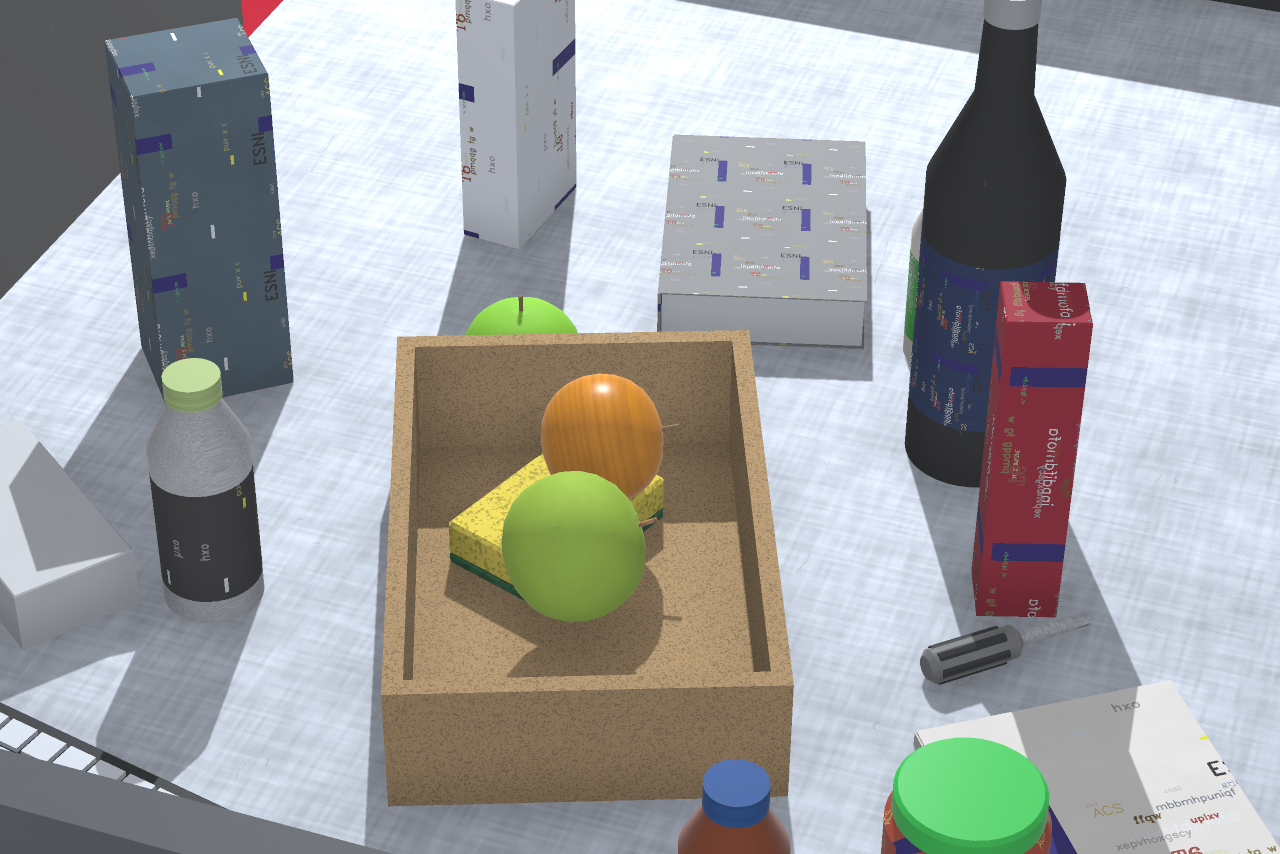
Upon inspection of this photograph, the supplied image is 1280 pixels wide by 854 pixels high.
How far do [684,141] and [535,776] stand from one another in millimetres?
581

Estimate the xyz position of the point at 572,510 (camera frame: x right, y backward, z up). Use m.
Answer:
(-0.034, -1.452, -0.043)

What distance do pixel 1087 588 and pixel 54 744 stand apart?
1.833 feet

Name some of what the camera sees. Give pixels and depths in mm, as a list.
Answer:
- bottle [980, 243]: 1528 mm
- book [766, 240]: 1766 mm

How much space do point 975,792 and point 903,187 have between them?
0.717 metres

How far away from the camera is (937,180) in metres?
1.532

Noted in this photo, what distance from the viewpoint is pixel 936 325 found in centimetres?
157.5

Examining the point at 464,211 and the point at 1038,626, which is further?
the point at 464,211

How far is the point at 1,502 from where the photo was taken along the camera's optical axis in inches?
60.99

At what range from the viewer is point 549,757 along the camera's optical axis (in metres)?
1.403

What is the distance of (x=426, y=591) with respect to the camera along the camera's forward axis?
1.546 m

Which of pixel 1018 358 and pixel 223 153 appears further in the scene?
pixel 223 153

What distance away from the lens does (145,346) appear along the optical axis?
1.713m

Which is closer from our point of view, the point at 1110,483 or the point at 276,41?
the point at 1110,483

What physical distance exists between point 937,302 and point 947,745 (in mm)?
369

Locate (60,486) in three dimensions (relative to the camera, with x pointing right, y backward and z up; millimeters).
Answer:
(-318, -1561, -33)

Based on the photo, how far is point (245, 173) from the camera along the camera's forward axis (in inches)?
63.26

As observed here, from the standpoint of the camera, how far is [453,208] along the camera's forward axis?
1.859 meters
